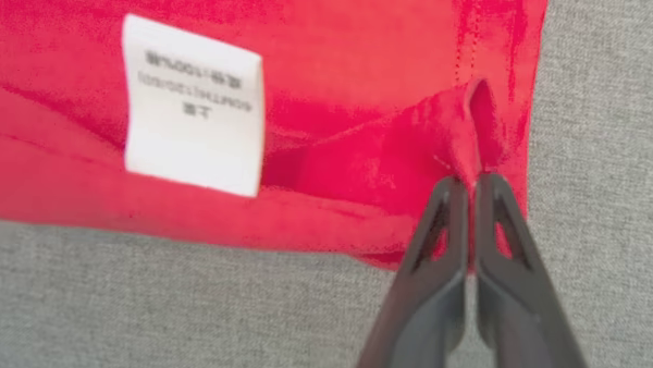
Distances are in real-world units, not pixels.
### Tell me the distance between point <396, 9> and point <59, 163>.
roughly 4.3 in

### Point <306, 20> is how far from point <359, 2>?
My estimate is 0.7 in.

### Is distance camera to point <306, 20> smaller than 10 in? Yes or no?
Yes.

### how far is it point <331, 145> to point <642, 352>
Around 4.7 in.

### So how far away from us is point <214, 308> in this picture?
Approximately 7.1 in.

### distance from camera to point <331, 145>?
Maybe 6.3 in.

